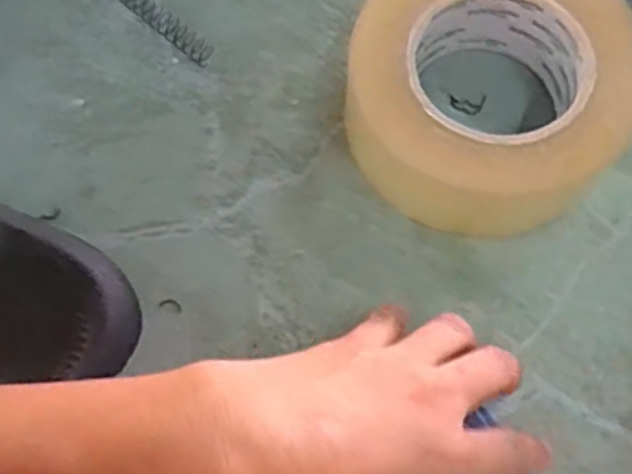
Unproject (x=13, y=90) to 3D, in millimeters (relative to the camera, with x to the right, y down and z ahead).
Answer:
(-159, -77, 402)

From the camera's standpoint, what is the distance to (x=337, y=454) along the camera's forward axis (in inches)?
9.85

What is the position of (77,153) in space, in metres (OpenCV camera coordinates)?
(-0.121, -0.042, 0.392)

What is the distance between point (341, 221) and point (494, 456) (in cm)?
13.2

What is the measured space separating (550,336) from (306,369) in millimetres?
138

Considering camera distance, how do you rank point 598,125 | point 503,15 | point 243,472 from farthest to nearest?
point 503,15, point 598,125, point 243,472

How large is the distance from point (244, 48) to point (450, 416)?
0.742 feet

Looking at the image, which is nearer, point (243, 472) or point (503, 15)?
point (243, 472)

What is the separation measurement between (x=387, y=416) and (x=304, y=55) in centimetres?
21.8

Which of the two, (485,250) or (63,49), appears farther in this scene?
(63,49)

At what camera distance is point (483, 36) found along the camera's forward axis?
0.41 metres

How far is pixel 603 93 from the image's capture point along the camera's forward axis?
0.35 meters

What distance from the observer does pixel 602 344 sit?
0.36 metres

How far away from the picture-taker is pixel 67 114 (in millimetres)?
397

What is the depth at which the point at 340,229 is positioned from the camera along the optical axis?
0.37 m

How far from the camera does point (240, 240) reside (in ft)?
1.23

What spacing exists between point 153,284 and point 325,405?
0.14 meters

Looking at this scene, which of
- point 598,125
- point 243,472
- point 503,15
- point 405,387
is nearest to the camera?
point 243,472

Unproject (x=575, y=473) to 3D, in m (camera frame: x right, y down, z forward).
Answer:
(0.106, 0.096, 0.339)

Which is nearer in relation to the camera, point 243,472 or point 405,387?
point 243,472

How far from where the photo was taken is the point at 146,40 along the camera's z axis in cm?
41.6

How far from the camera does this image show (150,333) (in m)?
0.35

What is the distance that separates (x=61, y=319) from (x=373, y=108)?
16.7 cm
